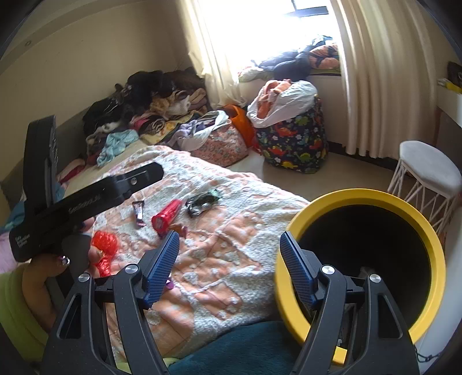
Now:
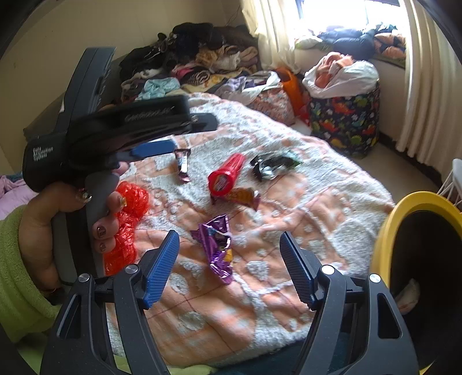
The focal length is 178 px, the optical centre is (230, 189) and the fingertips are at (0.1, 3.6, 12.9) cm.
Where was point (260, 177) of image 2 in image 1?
[190, 214]
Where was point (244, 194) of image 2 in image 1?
[178, 228]
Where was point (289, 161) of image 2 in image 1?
[211, 198]
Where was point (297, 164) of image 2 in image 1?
[218, 199]
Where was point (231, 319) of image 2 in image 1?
[176, 313]
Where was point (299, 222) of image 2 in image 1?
[215, 241]
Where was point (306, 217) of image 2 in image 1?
[220, 237]
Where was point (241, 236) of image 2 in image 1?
[178, 257]
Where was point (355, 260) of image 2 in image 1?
[269, 262]
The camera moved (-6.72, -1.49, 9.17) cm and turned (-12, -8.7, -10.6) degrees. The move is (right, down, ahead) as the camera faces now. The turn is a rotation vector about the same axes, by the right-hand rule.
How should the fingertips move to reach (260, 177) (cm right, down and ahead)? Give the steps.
In image 1: (190, 214)
Lens distortion: small
Without the rotation = (190, 214) rotated by (12, 8.7, 10.6) degrees = (217, 171)
Disparity in x = 217 - 260 = -43 px
Pixels from centre = 217 - 230 = -13 px
Depth = (focal length * move right - pixels from centre * move ahead) / disparity = (178 * (-6.72) - (-13) * 9.17) / (-43) = (-1196.16 - (-119.21)) / (-43) = -1076.95 / (-43) = 25.0 cm
Right of the camera = (x - centre x) * depth / focal length = (260 - 230) * 25.0 / 178 = 4.2 cm
Down from the camera = (y - centre y) * depth / focal length = (177 - 189) * 25.0 / 178 = -1.7 cm
From the fingertips = (right, down, depth) - fingertips = (4.2, -1.7, 25.0) - (0.1, 3.6, 12.9) = (4.1, -5.3, 12.1) cm
If I closed now, would that point be between the fingertips? no
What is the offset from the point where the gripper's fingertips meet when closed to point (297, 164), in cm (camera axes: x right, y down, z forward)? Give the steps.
In image 1: (218, 199)
Lens distortion: too large to triangulate
Estimated depth ≈ 24.6 cm
Right of the camera ≈ 10.0 cm
Down from the camera ≈ -3.7 cm
From the fingertips = (right, down, depth) - fingertips = (10.0, -3.7, 24.6) - (0.1, 3.6, 12.9) = (9.9, -7.3, 11.7) cm
If I closed now, would that point be between the fingertips? no
